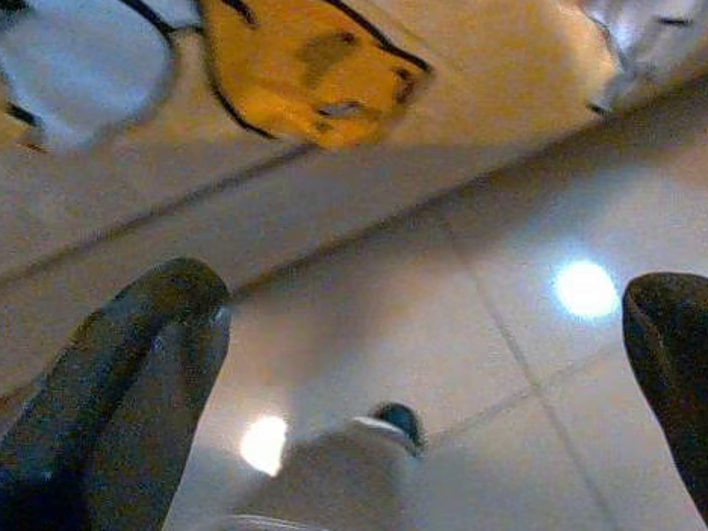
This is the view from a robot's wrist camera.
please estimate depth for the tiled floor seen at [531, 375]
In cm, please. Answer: 67.8 cm from the camera.
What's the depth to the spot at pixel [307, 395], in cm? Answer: Approximately 68.9 cm.
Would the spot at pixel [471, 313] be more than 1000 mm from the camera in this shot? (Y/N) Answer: N
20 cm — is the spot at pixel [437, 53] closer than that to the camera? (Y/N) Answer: N
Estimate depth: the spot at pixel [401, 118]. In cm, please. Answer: 42.5 cm.
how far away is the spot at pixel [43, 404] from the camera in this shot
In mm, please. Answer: Maybe 66 mm.
